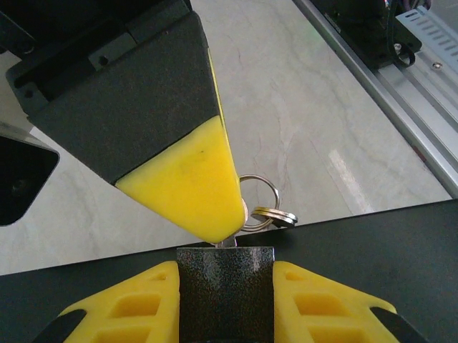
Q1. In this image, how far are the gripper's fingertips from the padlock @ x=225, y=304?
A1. Around 10 mm

